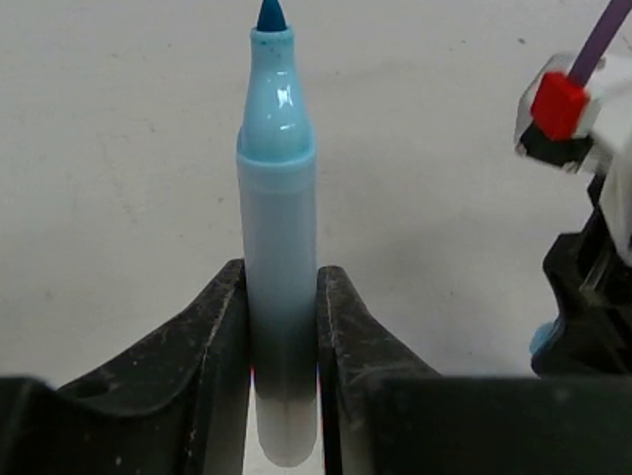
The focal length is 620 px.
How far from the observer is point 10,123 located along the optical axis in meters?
0.36

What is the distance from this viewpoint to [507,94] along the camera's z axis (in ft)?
1.56

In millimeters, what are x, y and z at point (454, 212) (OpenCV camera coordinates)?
(94, -17, 421)

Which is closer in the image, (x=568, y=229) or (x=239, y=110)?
(x=239, y=110)

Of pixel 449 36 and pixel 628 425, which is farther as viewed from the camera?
pixel 449 36

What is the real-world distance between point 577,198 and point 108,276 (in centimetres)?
33.3

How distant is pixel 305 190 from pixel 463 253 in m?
0.32

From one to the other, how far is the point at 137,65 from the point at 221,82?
5.6cm

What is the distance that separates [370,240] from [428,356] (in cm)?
8.0

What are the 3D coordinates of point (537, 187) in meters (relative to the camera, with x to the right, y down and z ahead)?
(0.161, -0.037, 0.448)

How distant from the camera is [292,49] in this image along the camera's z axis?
0.339ft

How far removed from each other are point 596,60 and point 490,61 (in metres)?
0.28

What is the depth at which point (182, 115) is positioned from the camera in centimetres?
39.3

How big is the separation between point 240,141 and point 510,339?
1.081 feet

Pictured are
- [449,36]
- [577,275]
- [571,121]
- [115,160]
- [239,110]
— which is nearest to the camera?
[571,121]

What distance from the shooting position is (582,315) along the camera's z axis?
260 mm

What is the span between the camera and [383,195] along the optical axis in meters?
0.41

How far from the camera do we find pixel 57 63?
0.38 metres

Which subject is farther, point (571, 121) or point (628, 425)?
point (571, 121)

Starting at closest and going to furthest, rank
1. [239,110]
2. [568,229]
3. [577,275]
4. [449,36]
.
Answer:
[577,275] < [239,110] < [568,229] < [449,36]

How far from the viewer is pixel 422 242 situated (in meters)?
0.41

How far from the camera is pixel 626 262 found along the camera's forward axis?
0.24 metres

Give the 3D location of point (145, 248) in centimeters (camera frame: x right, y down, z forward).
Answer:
(-9.9, 0.6, 35.5)
